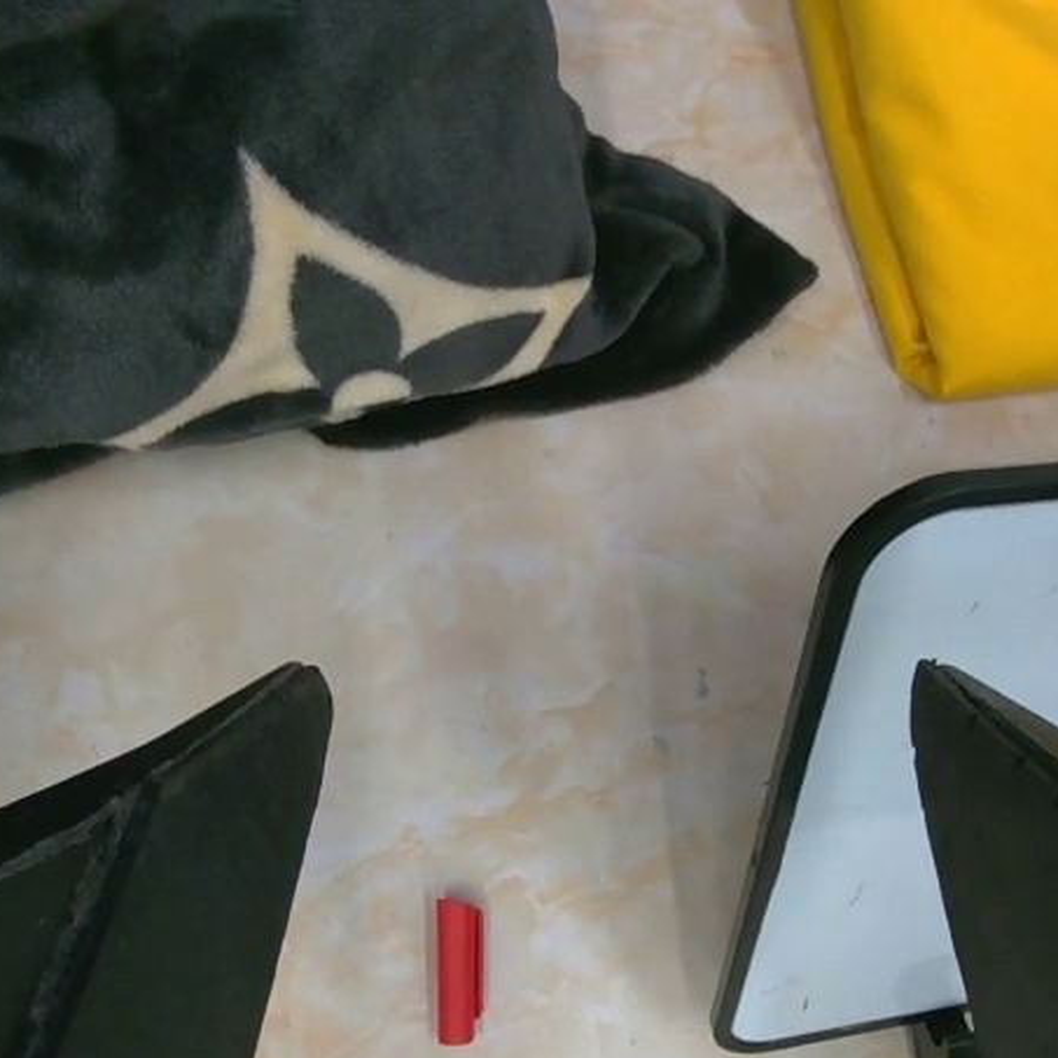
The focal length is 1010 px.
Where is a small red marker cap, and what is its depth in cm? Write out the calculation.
Position in the image: (458, 968)
Edges: (458, 898), (458, 1045)
Size in the image = 1045 - 898 = 147 px
Real size ≈ 4.2 cm
Distance from the camera = focal length · real size / size in the image = 1010 · 4.2 / 147 = 28.9 cm
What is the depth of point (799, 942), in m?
0.26
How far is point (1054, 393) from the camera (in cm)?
41.2
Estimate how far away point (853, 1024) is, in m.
0.30
